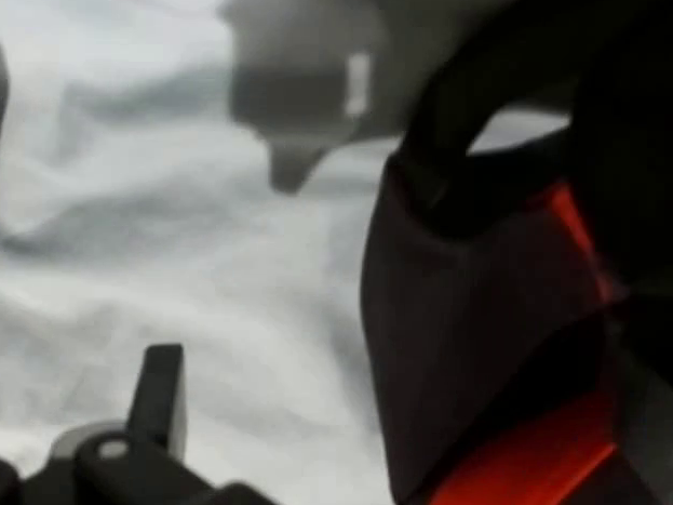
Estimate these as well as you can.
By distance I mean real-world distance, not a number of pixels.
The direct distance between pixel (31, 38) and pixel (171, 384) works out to 11 cm.
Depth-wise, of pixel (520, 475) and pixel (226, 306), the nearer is pixel (520, 475).
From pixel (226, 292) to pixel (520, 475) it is 10 cm.
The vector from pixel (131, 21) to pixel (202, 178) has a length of 5 cm.
